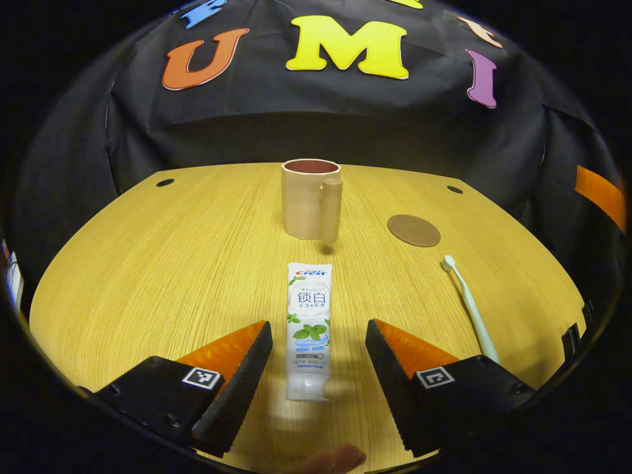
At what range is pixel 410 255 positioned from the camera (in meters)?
0.256

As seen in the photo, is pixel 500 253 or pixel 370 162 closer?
pixel 500 253

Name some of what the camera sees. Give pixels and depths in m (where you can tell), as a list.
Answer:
- round brown coaster [413, 230]: 0.305 m
- tan cup [310, 199]: 0.242 m
- white toothpaste tube [309, 329]
- pale toothbrush [470, 306]: 0.174 m
- desk [179, 263]: 0.221 m

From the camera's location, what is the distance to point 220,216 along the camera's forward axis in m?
0.320

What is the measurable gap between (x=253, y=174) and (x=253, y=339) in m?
0.483

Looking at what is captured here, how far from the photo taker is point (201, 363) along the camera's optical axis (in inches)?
3.11

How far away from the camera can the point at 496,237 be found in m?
0.307

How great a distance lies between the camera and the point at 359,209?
1.164 feet

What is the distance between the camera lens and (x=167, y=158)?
1.754ft

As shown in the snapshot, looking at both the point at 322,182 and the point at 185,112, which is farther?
the point at 185,112

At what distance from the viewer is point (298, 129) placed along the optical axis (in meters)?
0.523

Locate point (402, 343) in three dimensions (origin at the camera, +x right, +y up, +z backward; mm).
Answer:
(52, -73, -105)

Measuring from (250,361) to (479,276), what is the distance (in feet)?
0.964

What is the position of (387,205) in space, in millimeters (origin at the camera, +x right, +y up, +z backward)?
(133, 67, -373)

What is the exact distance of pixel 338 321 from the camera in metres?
0.176

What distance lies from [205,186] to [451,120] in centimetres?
74.2

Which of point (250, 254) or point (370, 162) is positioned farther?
point (370, 162)

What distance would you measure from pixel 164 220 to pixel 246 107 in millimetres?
420
